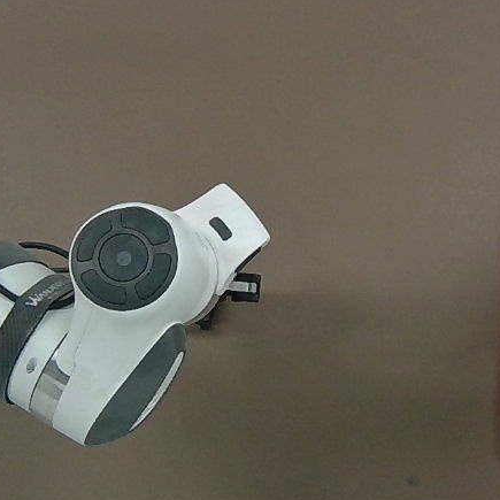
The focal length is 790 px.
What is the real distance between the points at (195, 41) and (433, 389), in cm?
46.6
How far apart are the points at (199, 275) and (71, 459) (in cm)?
38.0
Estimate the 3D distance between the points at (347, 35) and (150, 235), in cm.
48.1
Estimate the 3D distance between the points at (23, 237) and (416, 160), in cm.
44.4
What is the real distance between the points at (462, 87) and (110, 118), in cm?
39.5
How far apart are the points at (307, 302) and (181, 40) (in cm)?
32.8
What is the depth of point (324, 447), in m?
0.84
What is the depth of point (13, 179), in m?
0.88
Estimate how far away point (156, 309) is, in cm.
51.2
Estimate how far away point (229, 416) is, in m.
0.84
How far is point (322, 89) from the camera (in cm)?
88.3
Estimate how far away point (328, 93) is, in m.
0.88
